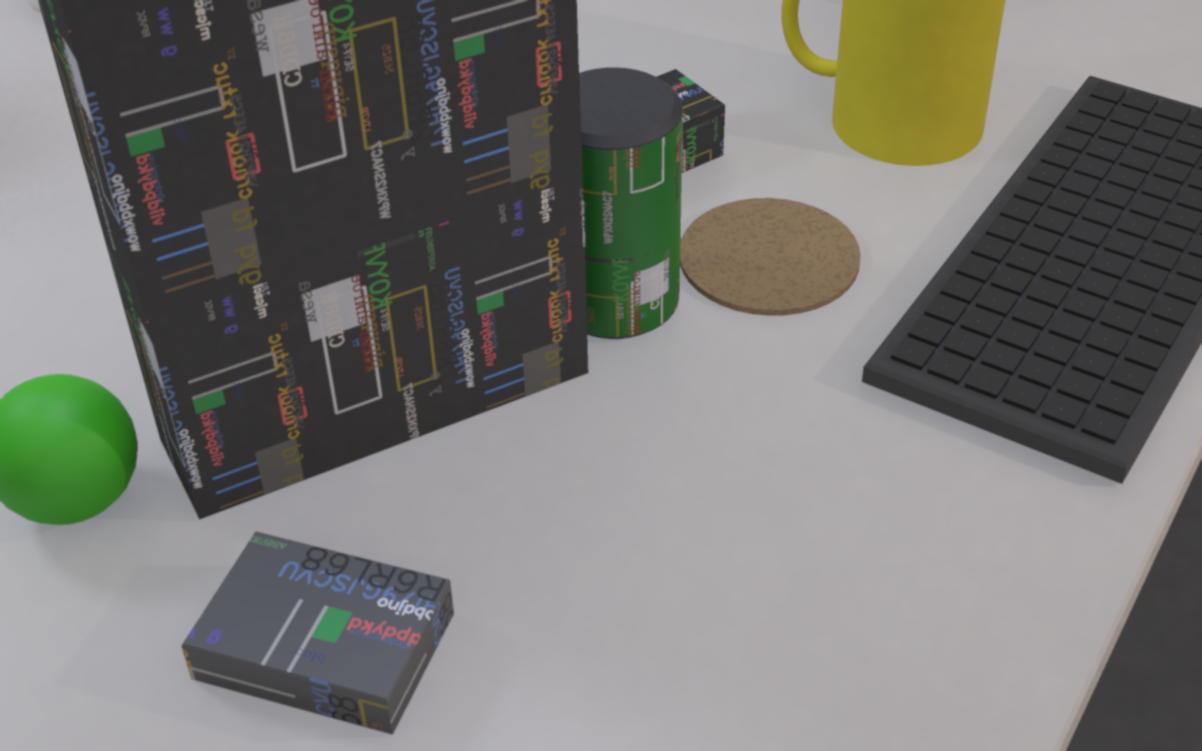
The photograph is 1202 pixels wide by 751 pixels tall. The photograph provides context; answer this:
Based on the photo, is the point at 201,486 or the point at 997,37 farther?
the point at 997,37

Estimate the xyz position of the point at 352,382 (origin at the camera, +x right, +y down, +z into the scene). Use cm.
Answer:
(-11.1, 0.3, 73.5)

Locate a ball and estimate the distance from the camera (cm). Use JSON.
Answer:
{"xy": [64, 449], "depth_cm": 69.8}

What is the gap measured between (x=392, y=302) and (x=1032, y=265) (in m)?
0.33

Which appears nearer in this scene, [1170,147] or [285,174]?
[285,174]

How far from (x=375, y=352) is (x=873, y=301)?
0.876 feet

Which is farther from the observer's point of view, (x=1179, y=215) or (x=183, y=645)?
(x=1179, y=215)

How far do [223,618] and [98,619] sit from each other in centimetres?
6.8

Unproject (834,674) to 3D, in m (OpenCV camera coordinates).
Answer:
(0.095, 0.122, 0.672)

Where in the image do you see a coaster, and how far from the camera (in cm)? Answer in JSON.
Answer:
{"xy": [769, 256], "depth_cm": 86.8}

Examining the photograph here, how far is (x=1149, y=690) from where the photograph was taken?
5.568 feet

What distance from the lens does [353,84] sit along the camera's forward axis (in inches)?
25.26

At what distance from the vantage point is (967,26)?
87.6 cm

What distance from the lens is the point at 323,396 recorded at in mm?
732

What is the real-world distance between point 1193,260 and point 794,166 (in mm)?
222

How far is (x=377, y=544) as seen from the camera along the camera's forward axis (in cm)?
72.9

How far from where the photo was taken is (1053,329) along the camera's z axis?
80.1cm

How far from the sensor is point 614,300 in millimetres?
805

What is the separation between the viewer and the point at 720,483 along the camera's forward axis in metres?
0.75
